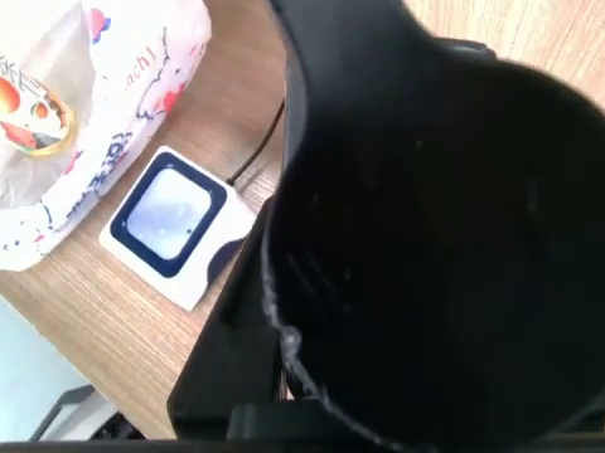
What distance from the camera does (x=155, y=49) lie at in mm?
397

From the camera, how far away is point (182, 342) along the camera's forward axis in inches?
14.42

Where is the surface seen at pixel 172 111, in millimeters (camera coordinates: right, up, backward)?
(-146, 130, -468)

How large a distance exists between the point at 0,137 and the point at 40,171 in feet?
0.176

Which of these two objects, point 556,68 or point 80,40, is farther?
point 80,40

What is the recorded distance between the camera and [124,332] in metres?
0.379

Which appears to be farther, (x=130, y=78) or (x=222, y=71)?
(x=222, y=71)

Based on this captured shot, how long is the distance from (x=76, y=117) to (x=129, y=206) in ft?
0.622

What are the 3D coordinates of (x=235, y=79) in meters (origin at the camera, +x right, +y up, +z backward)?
(-0.076, 0.167, -0.471)

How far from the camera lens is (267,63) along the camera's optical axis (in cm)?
47.2

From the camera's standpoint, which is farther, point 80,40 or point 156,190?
point 80,40

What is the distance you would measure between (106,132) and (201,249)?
144 millimetres

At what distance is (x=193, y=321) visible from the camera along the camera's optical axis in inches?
14.65

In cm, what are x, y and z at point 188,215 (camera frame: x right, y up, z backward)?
(-9.4, 0.9, -34.6)

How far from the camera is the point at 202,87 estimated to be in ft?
1.556

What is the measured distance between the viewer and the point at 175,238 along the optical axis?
344mm

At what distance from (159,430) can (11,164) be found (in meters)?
0.345

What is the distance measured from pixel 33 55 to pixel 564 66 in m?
0.516

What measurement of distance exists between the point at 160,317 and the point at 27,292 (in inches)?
5.77

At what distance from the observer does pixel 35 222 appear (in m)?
0.382

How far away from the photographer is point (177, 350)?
1.196 feet
